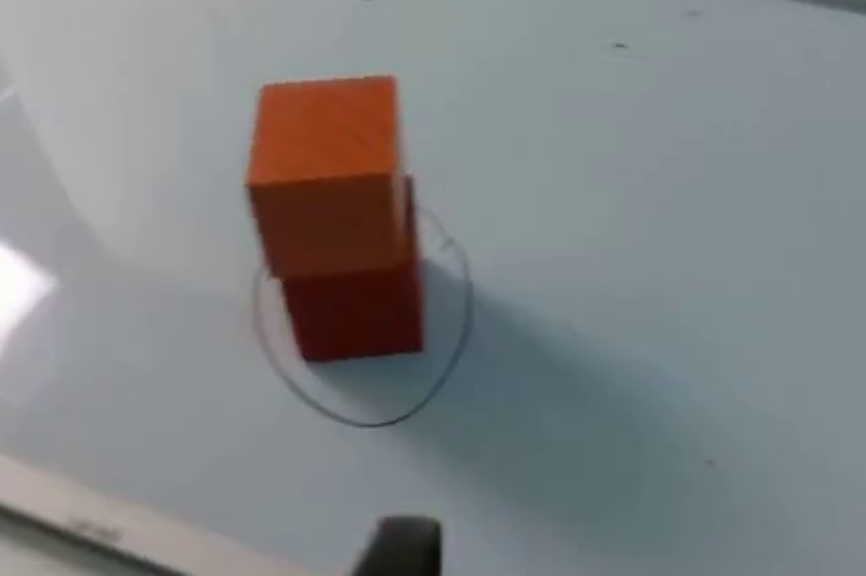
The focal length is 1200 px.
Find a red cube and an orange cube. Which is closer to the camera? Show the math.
Red cube: pixel (355, 311), depth: about 44.7 cm
Orange cube: pixel (327, 162), depth: about 39.8 cm
Compare the depths: 39.8 < 44.7
Closer: orange cube
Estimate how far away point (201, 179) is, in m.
0.545
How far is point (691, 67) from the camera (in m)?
0.579
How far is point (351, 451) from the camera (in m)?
0.445
